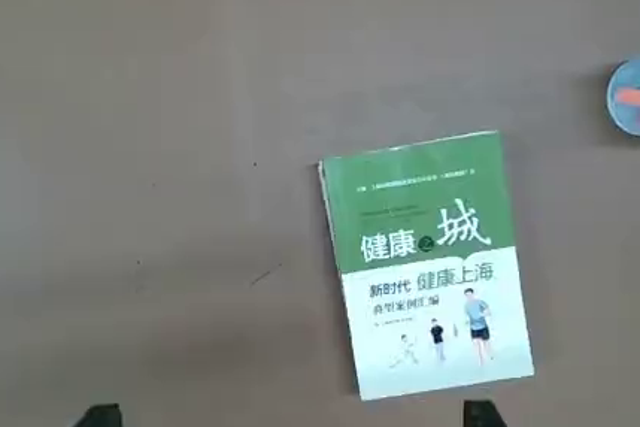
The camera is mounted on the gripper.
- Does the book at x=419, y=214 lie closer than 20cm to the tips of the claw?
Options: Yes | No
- No
